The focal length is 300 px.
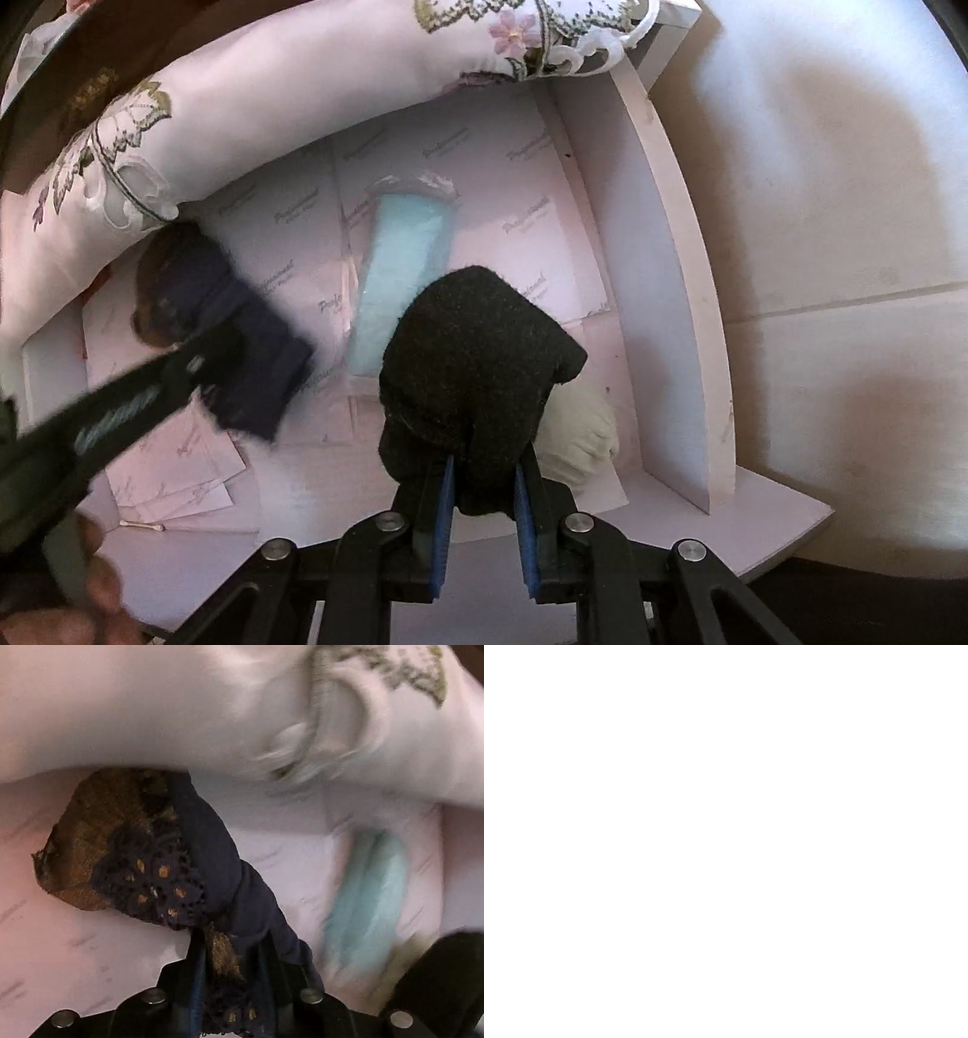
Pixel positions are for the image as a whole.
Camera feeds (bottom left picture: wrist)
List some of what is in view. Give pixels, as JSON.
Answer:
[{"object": "navy lace cloth", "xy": [160, 869]}]

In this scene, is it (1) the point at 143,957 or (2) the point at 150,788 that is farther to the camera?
(1) the point at 143,957

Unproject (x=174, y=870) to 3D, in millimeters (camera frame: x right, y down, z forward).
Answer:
(-23, 10, 98)

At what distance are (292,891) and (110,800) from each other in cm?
12.4

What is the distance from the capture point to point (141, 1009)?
0.210 ft

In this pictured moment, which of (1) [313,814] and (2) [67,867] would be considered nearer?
(2) [67,867]

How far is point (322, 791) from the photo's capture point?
7.85 inches

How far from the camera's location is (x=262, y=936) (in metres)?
0.101

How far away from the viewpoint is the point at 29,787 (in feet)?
0.439

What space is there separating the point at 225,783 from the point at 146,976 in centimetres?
12.1

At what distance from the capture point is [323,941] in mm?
191

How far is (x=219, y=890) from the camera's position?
9.8 cm

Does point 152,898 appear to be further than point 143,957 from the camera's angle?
No

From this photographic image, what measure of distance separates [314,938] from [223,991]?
105 millimetres

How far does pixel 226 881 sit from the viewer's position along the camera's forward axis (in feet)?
0.325

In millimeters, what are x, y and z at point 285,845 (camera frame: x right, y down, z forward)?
(27, 3, 186)

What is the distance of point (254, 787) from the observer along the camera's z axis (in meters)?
0.181

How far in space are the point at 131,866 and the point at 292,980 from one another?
66 mm
